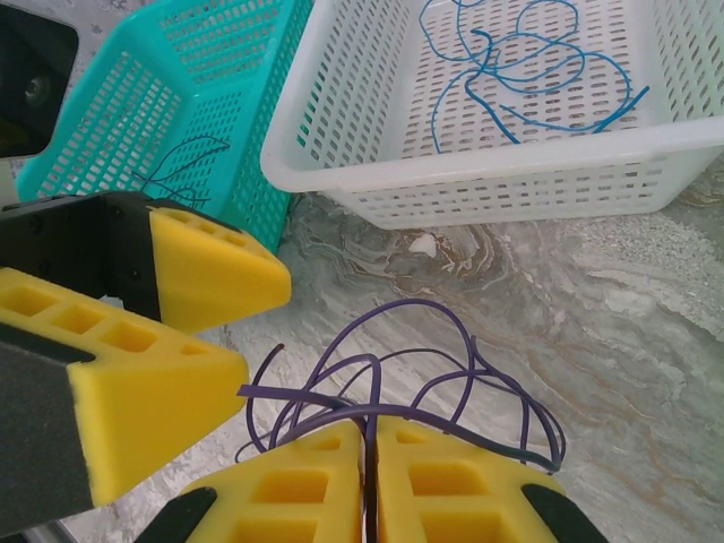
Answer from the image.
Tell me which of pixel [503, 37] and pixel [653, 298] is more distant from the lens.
pixel [503, 37]
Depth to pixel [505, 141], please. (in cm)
roughly 33cm
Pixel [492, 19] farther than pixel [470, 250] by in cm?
roughly 10cm
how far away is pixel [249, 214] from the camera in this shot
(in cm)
roughly 31cm
